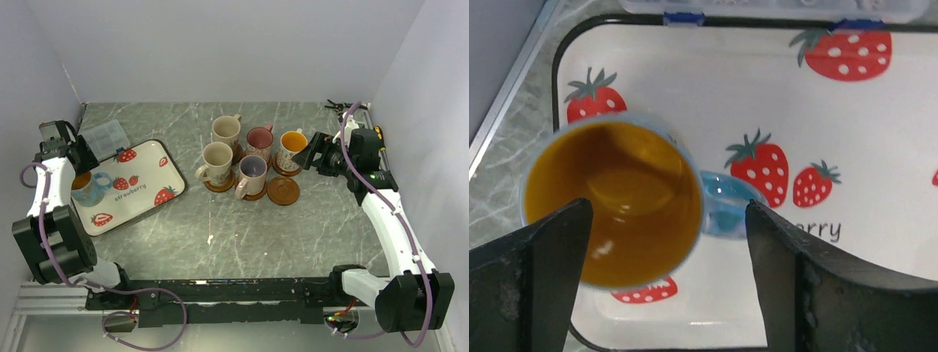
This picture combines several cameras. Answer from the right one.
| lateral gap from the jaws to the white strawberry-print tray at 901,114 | Right: 18.1 cm |
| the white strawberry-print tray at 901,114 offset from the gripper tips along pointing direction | 12.4 cm |
